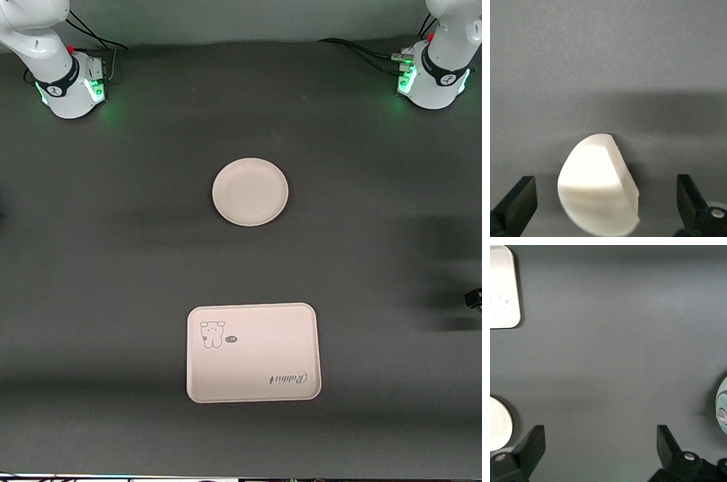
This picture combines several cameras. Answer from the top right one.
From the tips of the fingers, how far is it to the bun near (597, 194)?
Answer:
2.3 centimeters.
